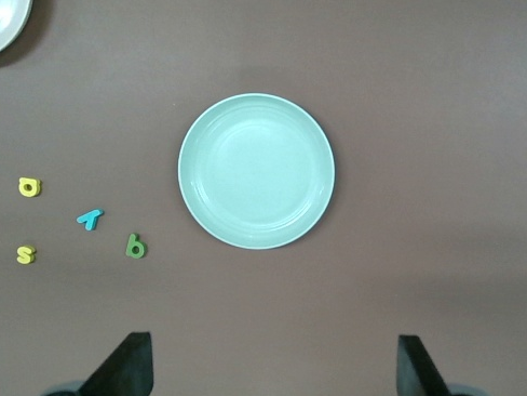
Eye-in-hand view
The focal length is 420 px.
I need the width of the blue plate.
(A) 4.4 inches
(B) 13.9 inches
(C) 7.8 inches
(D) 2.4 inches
C
